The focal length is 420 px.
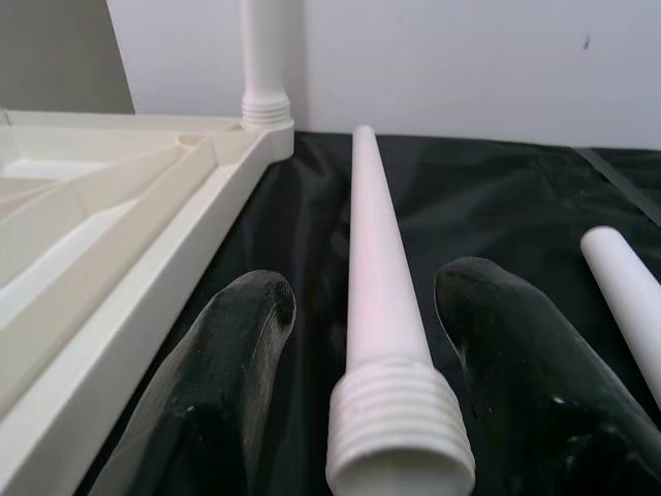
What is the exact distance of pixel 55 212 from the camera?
0.266m

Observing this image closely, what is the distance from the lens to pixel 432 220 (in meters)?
0.297

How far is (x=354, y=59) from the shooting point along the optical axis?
45.2 centimetres

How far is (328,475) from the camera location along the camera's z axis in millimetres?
81

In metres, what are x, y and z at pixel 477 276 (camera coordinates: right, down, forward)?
(0.029, 0.007, 0.083)

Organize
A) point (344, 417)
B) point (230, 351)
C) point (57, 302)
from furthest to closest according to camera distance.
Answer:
point (57, 302) → point (344, 417) → point (230, 351)

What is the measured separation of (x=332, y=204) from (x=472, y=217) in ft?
0.336

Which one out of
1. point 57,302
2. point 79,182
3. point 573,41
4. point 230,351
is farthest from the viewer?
point 573,41

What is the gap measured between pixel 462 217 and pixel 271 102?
203 mm

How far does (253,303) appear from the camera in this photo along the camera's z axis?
7.5 cm

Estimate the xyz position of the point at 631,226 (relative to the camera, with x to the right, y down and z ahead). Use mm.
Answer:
(212, -10, 294)

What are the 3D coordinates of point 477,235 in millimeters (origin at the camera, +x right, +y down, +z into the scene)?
(98, -4, 279)

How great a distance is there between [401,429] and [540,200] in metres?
0.304

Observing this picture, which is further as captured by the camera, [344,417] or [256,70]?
[256,70]

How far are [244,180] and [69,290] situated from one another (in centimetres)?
16.0

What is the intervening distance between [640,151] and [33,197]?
0.541m

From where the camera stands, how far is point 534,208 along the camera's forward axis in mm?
321

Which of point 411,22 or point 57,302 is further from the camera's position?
point 411,22

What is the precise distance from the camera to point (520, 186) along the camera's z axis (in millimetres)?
355

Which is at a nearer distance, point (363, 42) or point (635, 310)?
point (635, 310)

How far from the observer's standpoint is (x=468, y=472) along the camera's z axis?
0.076 metres

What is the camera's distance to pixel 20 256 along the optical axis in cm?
23.8

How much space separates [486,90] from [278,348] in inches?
17.39
